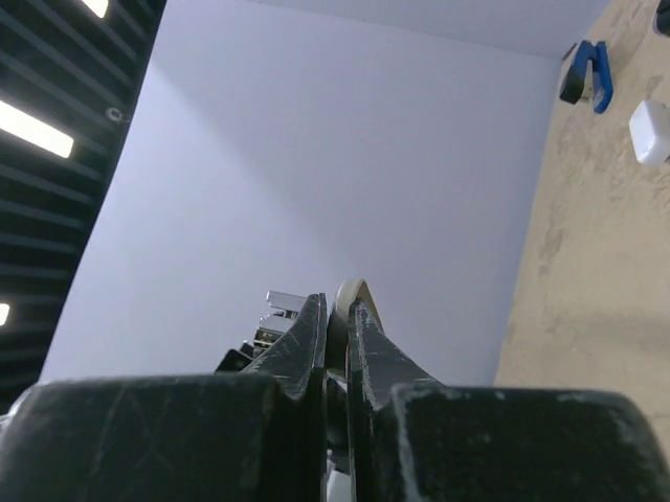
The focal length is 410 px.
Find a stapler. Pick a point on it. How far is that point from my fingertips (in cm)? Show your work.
Where the fingertips would meet: pixel (339, 307), depth ≈ 14.9 cm
Stapler: pixel (573, 86), depth ≈ 57.2 cm
Forward = object depth − fingertip depth = 57.2 − 14.9 = 42.3 cm
Right of the fingertips ≈ 32.4 cm
Down from the fingertips ≈ -25.9 cm
Straight-line distance = √(forward² + right² + down²) = √(42.3² + 32.4² + (-25.9)²) = 59.2 cm
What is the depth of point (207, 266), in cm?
87.8
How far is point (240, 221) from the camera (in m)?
0.885
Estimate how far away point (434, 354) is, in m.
0.816
